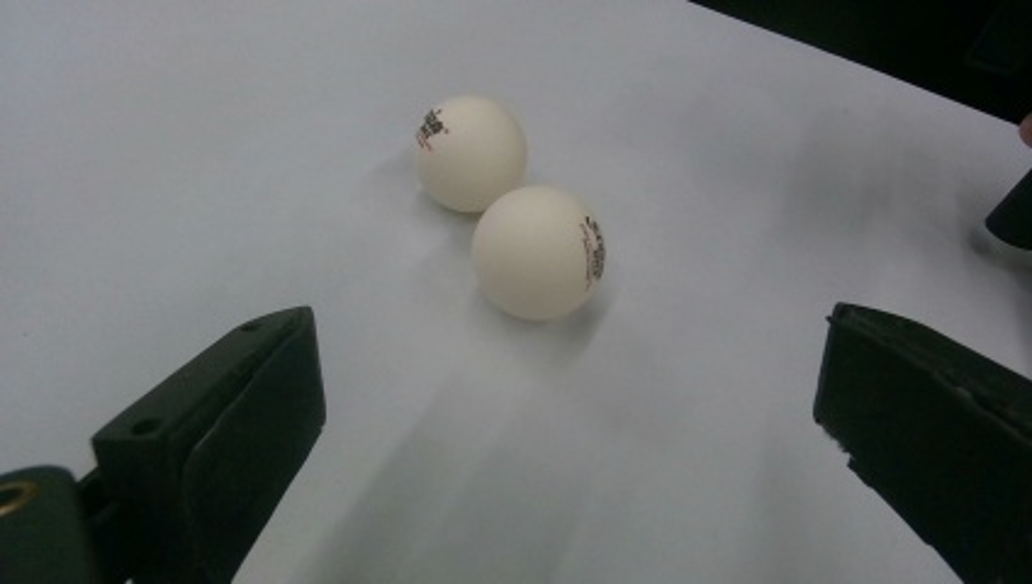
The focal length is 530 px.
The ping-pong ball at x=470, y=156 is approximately 4 cm in width.
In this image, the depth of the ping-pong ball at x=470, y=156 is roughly 17 cm.
